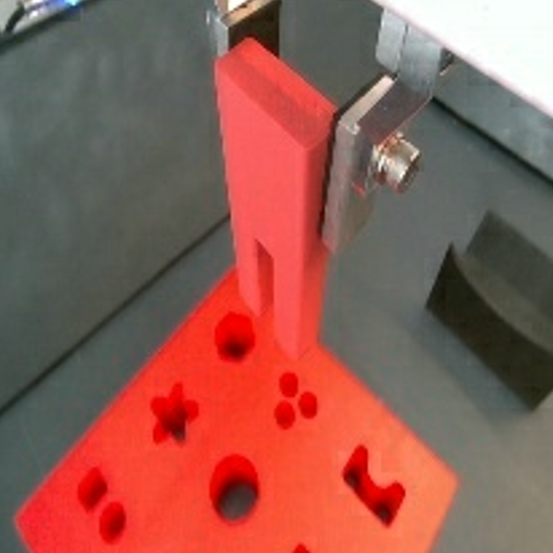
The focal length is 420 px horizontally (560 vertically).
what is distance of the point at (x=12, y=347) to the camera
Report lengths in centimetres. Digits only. 38.1
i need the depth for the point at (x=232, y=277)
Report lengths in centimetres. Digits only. 39.3
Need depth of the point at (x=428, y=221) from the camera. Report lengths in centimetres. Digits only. 49.7
